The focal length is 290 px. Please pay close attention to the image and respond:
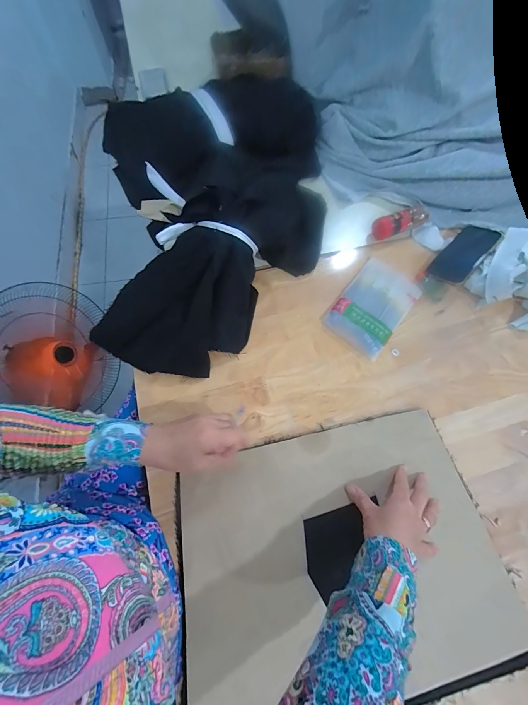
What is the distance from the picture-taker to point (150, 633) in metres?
0.225

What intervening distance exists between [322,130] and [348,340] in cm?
48.6

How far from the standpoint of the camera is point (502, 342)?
0.522 m

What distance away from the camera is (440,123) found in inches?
21.89

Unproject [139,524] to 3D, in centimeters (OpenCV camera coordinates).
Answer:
(-16.4, 22.6, 38.2)

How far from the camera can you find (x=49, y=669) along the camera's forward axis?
0.169 metres

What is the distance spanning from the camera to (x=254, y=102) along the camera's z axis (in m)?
0.632

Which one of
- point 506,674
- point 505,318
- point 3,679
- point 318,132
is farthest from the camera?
point 318,132

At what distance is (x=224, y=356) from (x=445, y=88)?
2.079 feet

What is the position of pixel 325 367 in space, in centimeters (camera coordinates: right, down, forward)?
(10.6, 2.5, 50.0)

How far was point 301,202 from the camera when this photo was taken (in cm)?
48.1

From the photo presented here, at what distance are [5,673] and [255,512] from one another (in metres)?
0.290

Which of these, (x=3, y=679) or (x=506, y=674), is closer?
(x=3, y=679)

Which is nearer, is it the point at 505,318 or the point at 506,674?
the point at 506,674

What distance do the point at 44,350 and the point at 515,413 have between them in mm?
1134

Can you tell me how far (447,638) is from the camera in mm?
366

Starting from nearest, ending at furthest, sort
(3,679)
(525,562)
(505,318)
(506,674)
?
(3,679) → (506,674) → (525,562) → (505,318)

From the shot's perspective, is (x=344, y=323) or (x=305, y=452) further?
(x=344, y=323)

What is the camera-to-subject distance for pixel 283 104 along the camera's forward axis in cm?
65.7

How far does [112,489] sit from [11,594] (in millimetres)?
267

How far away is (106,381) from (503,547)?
46.16 inches

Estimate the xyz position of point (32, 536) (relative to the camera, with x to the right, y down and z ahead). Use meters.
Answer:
(-0.162, 0.129, 0.203)

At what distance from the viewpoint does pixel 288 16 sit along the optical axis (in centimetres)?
61.9
